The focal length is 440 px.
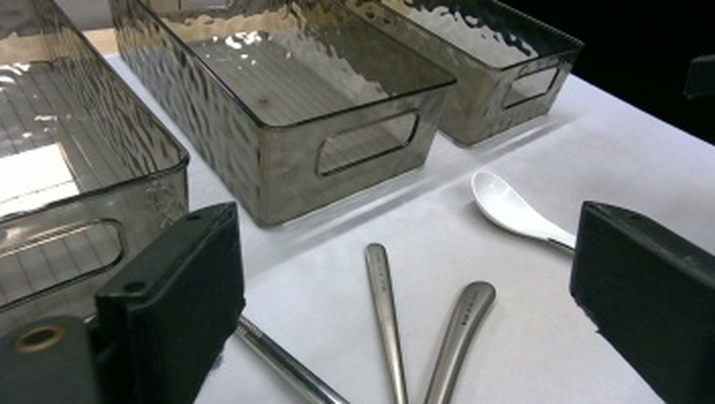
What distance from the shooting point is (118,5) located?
0.347m

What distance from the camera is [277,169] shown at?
245mm

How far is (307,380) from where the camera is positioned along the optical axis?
0.208 metres

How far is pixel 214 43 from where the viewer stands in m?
0.443

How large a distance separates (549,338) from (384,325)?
0.098 m

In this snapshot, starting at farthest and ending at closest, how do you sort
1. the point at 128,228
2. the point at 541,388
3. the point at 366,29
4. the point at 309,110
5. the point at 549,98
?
1. the point at 549,98
2. the point at 309,110
3. the point at 366,29
4. the point at 541,388
5. the point at 128,228

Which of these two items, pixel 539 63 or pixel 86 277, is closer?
pixel 86 277

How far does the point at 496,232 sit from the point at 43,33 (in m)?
0.375

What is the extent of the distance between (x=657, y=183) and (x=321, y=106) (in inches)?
12.48

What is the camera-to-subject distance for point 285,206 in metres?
0.269

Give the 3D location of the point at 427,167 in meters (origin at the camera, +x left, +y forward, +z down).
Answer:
(-0.057, 0.354, -0.028)

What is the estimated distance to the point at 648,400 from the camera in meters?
0.231

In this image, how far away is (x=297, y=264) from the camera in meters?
0.261

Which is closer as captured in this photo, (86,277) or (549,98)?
(86,277)

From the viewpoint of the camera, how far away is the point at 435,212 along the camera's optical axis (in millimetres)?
315

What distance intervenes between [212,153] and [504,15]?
1.144 feet

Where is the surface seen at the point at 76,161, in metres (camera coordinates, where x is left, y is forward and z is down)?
(0.180, 0.287, -0.026)
